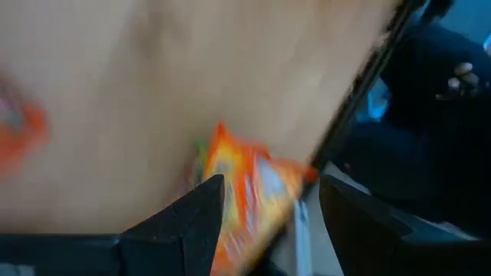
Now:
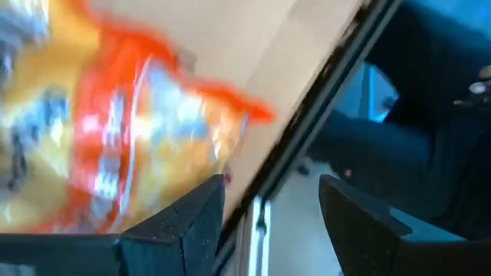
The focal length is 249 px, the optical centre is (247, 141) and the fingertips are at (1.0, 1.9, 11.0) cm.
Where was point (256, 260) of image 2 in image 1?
[302, 249]
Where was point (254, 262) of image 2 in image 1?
[301, 251]
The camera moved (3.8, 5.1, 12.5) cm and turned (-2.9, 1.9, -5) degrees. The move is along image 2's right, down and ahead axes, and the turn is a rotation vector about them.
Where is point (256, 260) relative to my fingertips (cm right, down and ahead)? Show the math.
Match in image 1: (302, 249)
Lens distortion: small
Corrected for the turn = (302, 249) rotated by (2.9, -1.9, 5) degrees = (284, 238)
Shift in x = 284 - 256 = 28 px
Pixels from centre = 284 - 247 = 37 px
Depth = (focal length * move right - pixels from centre * move ahead) / shift = (249 * 3.8 - 37 * 12.5) / 28 = (946.2 - 462.5) / 28 = 483.7 / 28 = 17.3 cm
Right of the camera = (x - centre x) * depth / focal length = (256 - 247) * 17.3 / 249 = 0.6 cm
Down from the camera = (y - centre y) * depth / focal length = (260 - 141) * 17.3 / 249 = 8.3 cm
From the fingertips = (right, down, depth) - fingertips = (0.6, 8.3, 17.3) - (1.0, 1.9, 11.0) = (-0.4, 6.4, 6.3) cm
Between the fingers? no
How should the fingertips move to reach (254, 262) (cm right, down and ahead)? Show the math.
Match in image 1: (301, 251)
Lens distortion: small
Corrected for the turn = (301, 251) rotated by (2.9, -1.9, 5) degrees = (282, 239)
Shift in x = 282 - 254 = 28 px
Pixels from centre = 282 - 247 = 35 px
Depth = (focal length * move right - pixels from centre * move ahead) / shift = (249 * 3.8 - 35 * 12.5) / 28 = (946.2 - 437.5) / 28 = 508.7 / 28 = 18.2 cm
Right of the camera = (x - centre x) * depth / focal length = (254 - 247) * 18.2 / 249 = 0.5 cm
Down from the camera = (y - centre y) * depth / focal length = (262 - 141) * 18.2 / 249 = 8.8 cm
From the fingertips = (right, down, depth) - fingertips = (0.5, 8.8, 18.2) - (1.0, 1.9, 11.0) = (-0.5, 6.9, 7.2) cm
Between the fingers? no
